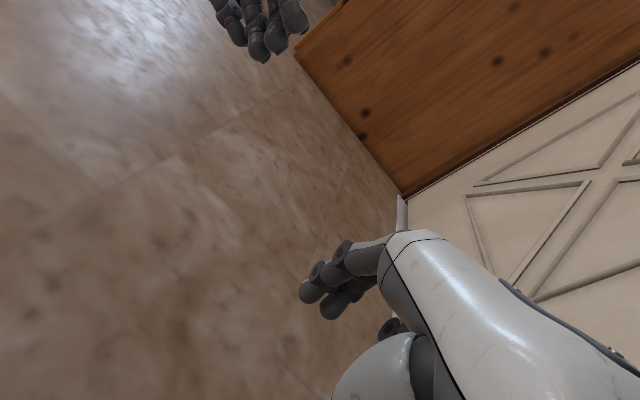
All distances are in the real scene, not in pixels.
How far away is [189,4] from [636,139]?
1.093 metres

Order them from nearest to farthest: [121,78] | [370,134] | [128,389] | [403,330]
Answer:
[403,330] < [128,389] < [121,78] < [370,134]

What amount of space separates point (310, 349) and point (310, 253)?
192mm

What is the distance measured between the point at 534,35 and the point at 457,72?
0.789ft

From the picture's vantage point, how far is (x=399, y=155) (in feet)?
4.492

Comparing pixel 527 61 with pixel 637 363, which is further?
pixel 527 61

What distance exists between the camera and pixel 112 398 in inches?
12.64

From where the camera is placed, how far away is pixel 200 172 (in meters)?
0.572

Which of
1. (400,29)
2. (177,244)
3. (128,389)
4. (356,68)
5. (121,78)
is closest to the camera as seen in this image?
(128,389)

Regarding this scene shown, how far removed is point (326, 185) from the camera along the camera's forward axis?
0.920m

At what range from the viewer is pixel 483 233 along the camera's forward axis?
900mm

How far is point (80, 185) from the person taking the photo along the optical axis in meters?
0.404

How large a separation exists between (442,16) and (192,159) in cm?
97.7

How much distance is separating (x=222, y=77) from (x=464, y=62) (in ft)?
2.705

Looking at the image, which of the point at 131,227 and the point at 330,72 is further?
the point at 330,72

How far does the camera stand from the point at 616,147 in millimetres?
816

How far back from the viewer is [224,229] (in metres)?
0.546

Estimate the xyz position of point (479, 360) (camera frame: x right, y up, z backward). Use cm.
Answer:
(3.4, -3.4, -7.4)

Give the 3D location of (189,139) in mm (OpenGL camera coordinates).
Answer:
(-221, 103, -594)

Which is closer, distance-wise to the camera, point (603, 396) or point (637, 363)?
point (603, 396)

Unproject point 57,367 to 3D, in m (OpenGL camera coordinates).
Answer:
(-0.226, -0.145, -0.302)

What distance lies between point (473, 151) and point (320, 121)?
0.585 metres

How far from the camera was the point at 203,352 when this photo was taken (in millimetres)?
412
